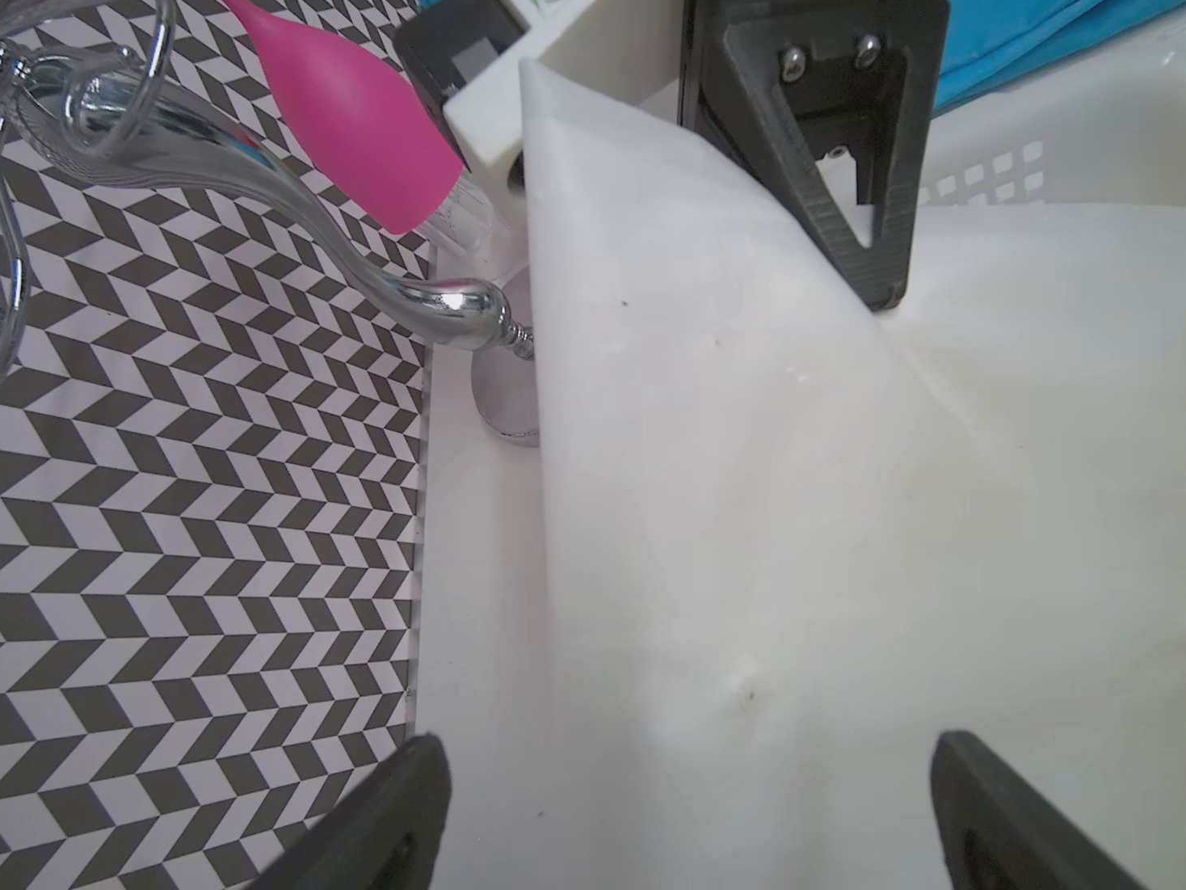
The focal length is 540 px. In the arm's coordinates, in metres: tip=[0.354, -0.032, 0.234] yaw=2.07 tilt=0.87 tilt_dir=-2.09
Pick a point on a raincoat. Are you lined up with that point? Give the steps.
Raincoat: at (806, 465)
Where the gripper would land if it went straight down: (878, 619)
Offset right in the picture ≈ 0.022 m, ignoring height (the point only appears left of the landing spot because of the viewpoint)
Offset up in the picture ≈ 0.047 m
Picture right, in the arm's axes = (cos(yaw), sin(yaw)) = (cos(2.07), sin(2.07)) = (-0.479, 0.878)
Picture up, in the arm's axes = (-sin(yaw), cos(yaw)) = (-0.878, -0.479)
Move = offset right * picture right + offset up * picture up = 0.022 * (-0.479, 0.878) + 0.047 * (-0.878, -0.479) = (-0.052, -0.003) m
Target = tip + move = (0.354, -0.032) + (-0.052, -0.003) = (0.302, -0.035) m
Distance to move = sqrt((-0.052)^2 + (-0.003)^2) = 0.052 m
Lined up (within 0.02 m)? 0.052 >= 0.02, so no
